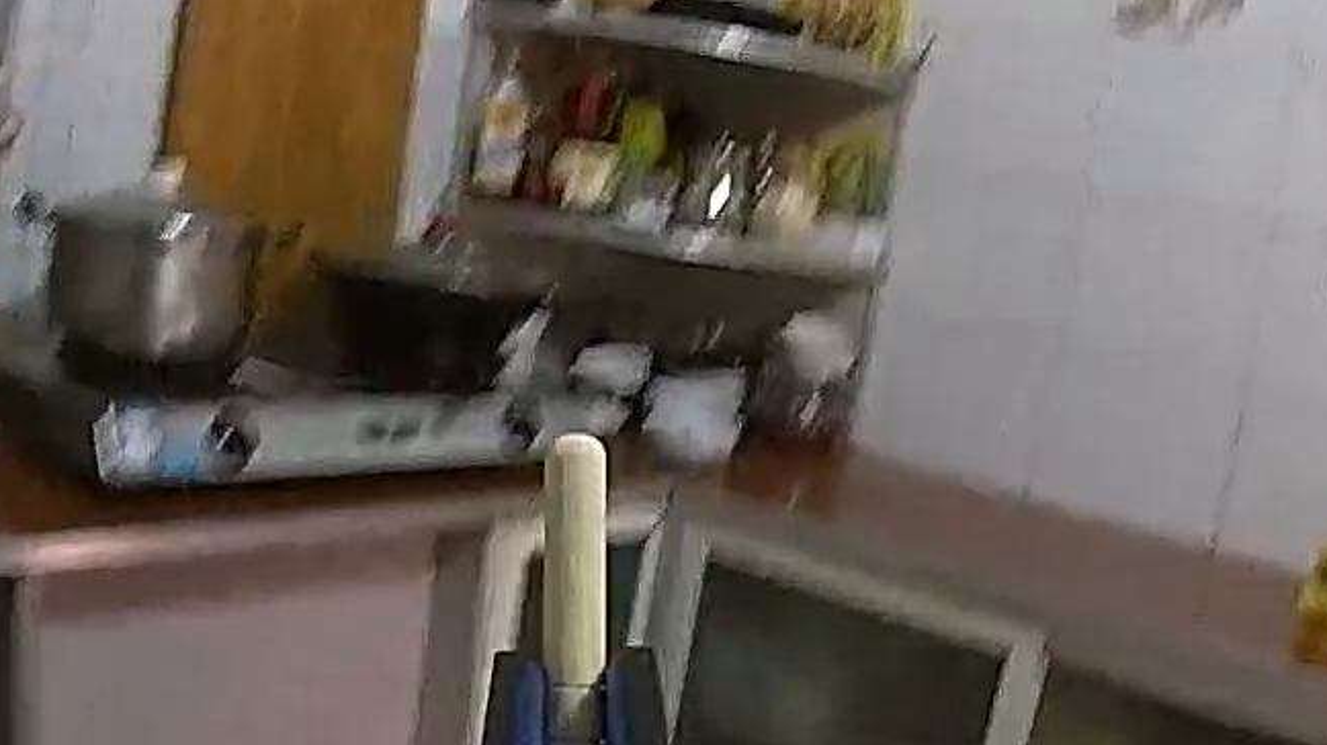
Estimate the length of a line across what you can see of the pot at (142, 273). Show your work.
Real size ≈ 19.9 cm
Edges: (135, 186), (182, 366)
Size in pixels = √((182 − 135)² + (366 − 186)²) = 186 px
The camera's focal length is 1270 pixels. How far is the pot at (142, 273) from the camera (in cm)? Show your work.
Depth = focal length × real size / size in pixels = 1270 × 19.9 / 186 = 135.9 cm
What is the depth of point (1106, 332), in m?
1.84
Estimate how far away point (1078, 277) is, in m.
1.87
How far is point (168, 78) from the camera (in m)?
1.64
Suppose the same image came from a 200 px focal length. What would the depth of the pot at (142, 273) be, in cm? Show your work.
Depth = focal length × real size / size in pixels = 200 × 19.9 / 186 = 21.4 cm
